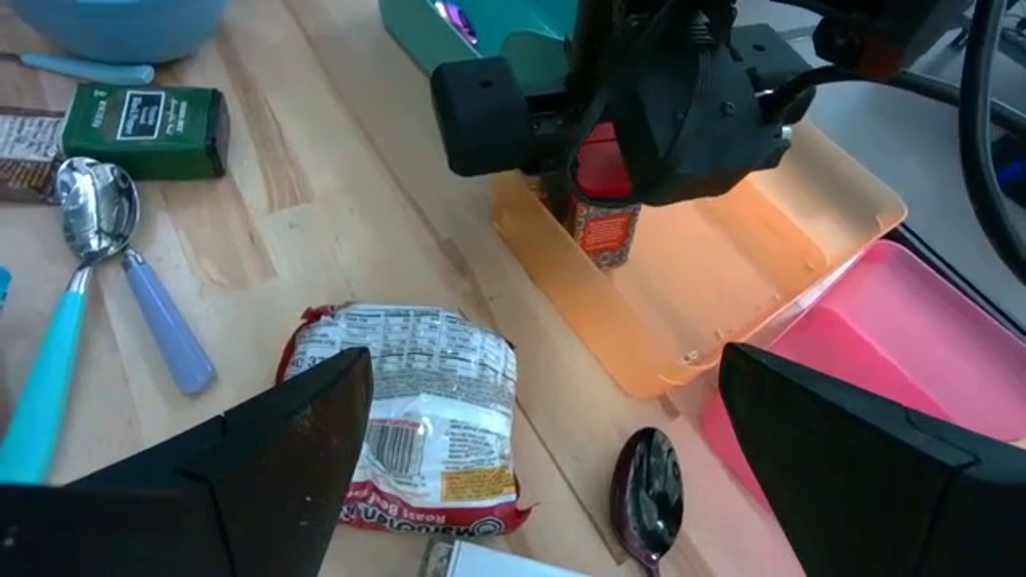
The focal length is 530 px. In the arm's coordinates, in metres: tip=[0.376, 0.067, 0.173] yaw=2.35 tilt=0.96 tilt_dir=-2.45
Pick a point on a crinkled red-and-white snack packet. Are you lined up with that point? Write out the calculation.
Crinkled red-and-white snack packet: pixel (407, 420)
Spot straight below the gripper: (488, 520)
Error right in the picture ≈ -0.041 m
Error up in the picture ≈ 0.039 m
Picture right, in the arm's axes = (cos(yaw), sin(yaw)) = (cos(2.35), sin(2.35)) = (-0.703, 0.711)
Picture up, in the arm's axes = (-sin(yaw), cos(yaw)) = (-0.711, -0.703)
Move = error right * picture right + error up * picture up = -0.041 * (-0.703, 0.711) + 0.039 * (-0.711, -0.703) = (0.001, -0.057) m
New position = tip + move = (0.376, 0.067) + (0.001, -0.057) = (0.377, 0.010) m
Distance to move = sqrt(0.001^2 + (-0.057)^2) = 0.057 m
Lined up (within 0.02 m)? 0.057 >= 0.02, so no
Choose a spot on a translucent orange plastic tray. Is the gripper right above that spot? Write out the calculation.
Translucent orange plastic tray: pixel (770, 241)
Spot straight below the gripper: (488, 520)
Error right in the picture ≈ 0.225 m
Error up in the picture ≈ 0.221 m
Picture right, in the arm's axes = (cos(yaw), sin(yaw)) = (cos(2.35), sin(2.35)) = (-0.703, 0.711)
Picture up, in the arm's axes = (-sin(yaw), cos(yaw)) = (-0.711, -0.703)
Move = error right * picture right + error up * picture up = 0.225 * (-0.703, 0.711) + 0.221 * (-0.711, -0.703) = (-0.315, 0.005) m
New position = tip + move = (0.376, 0.067) + (-0.315, 0.005) = (0.061, 0.072) m
Distance to move = sqrt((-0.315)^2 + 0.005^2) = 0.315 m
Lined up (within 0.02 m)? 0.315 >= 0.02, so no
